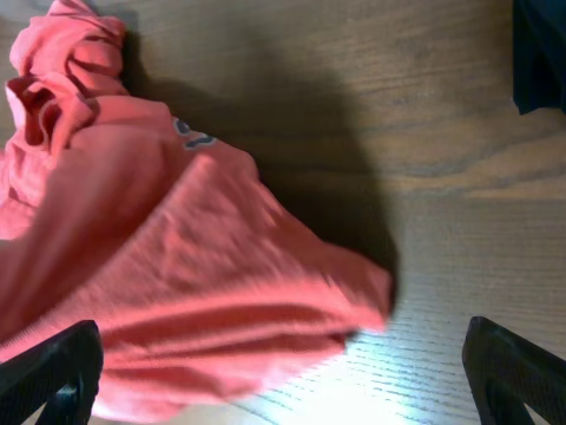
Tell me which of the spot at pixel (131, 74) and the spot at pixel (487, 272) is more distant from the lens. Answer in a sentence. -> Of the spot at pixel (131, 74) and the spot at pixel (487, 272), the more distant from the viewpoint is the spot at pixel (131, 74).
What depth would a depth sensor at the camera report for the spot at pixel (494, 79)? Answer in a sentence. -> Seen from the camera, the spot at pixel (494, 79) lies at a depth of 24.3 cm.
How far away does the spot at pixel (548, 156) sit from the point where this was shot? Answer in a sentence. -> Measured from the camera, the spot at pixel (548, 156) is 22.9 cm away.
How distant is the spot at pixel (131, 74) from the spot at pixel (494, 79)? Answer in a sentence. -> The segment joining the spot at pixel (494, 79) and the spot at pixel (131, 74) has a length of 32.5 cm.
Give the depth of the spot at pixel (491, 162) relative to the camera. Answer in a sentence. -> From the lens, the spot at pixel (491, 162) is about 24.2 cm away.
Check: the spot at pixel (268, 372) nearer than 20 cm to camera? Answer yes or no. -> no
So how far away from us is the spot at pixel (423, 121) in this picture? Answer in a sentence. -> In this image, the depth of the spot at pixel (423, 121) is roughly 26.0 cm.
